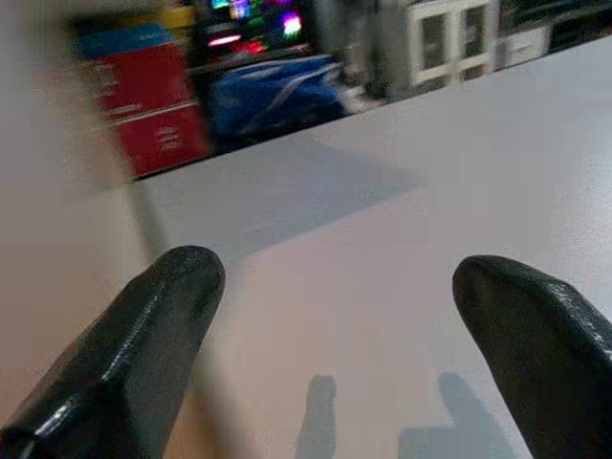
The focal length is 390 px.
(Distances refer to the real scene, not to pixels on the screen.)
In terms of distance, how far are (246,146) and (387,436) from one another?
0.748 metres

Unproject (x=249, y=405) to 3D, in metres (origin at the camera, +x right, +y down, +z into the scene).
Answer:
(-0.036, 0.107, 0.235)

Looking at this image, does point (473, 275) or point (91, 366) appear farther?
point (473, 275)

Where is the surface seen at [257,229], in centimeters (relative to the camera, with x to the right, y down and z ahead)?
(-5.6, 0.0, 42.7)

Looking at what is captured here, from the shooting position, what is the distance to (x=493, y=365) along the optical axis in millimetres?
90

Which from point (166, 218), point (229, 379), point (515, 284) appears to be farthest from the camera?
point (166, 218)

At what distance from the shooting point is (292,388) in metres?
0.238

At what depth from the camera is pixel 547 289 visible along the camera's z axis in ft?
0.244

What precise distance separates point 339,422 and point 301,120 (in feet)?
2.449

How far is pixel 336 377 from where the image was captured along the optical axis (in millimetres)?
238

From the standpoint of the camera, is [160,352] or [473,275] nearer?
[160,352]

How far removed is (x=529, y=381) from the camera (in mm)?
75

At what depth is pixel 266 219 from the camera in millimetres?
444

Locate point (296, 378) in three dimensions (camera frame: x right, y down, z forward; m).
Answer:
(-0.007, 0.094, 0.244)

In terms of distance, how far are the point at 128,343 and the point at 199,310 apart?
28 mm

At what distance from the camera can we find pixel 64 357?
0.196 ft

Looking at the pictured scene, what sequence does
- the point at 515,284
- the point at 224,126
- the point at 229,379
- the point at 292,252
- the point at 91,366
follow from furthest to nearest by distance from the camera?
the point at 224,126 → the point at 292,252 → the point at 229,379 → the point at 515,284 → the point at 91,366

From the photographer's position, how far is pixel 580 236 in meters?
0.303

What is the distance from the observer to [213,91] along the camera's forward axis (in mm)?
853

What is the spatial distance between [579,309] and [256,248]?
33.9 centimetres

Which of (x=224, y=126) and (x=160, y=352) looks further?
(x=224, y=126)

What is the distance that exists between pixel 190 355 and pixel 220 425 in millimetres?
166
